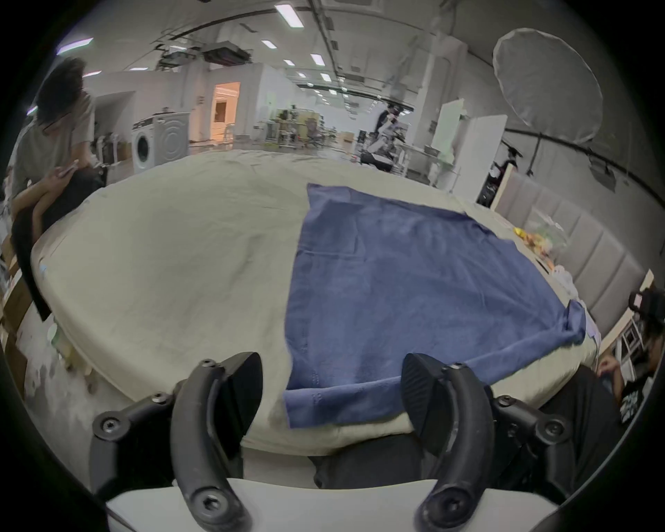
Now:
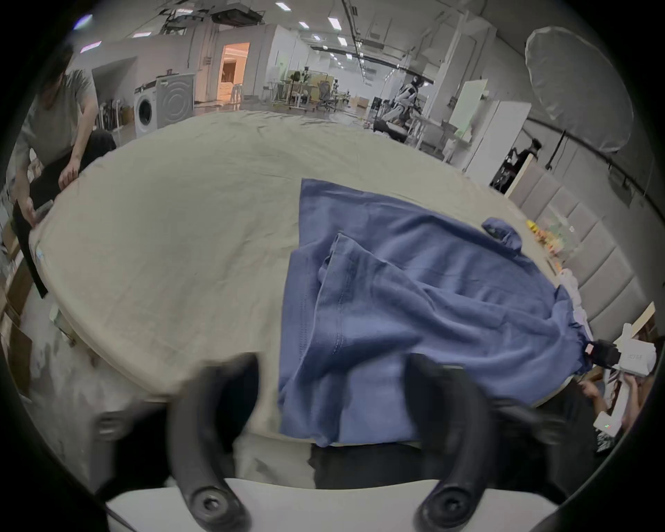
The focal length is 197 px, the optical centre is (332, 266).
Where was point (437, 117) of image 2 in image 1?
[420, 143]
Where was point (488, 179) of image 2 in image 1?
[474, 197]
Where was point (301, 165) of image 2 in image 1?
[295, 197]
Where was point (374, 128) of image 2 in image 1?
[361, 161]
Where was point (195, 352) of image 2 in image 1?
[200, 354]
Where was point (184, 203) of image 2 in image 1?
[188, 230]
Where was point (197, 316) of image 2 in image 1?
[204, 323]
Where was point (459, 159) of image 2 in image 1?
[445, 182]
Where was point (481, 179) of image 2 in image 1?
[467, 198]
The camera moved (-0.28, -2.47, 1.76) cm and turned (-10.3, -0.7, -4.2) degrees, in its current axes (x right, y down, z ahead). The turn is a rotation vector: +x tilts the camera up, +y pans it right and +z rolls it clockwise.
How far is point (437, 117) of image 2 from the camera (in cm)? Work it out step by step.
Match in image 1: (420, 143)
Lens distortion: too large to triangulate
Estimated depth ≈ 377.7 cm
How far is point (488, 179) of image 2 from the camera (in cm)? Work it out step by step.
Match in image 1: (474, 197)
Lens distortion: too large to triangulate
Estimated depth ≈ 206.1 cm
